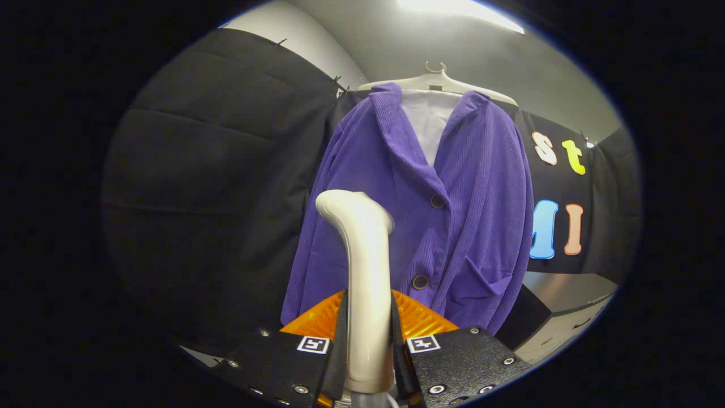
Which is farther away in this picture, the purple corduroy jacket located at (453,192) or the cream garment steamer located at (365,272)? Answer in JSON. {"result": "purple corduroy jacket"}
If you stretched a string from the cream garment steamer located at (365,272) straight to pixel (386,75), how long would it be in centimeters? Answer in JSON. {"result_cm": 315.0}
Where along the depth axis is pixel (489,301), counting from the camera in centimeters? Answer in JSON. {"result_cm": 18.4}
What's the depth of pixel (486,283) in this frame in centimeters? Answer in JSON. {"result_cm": 18.3}
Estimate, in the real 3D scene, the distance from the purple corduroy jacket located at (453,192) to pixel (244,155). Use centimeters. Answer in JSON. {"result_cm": 72.3}
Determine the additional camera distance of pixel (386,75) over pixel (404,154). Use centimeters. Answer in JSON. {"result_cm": 187.3}
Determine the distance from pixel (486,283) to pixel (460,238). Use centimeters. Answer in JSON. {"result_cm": 7.9}
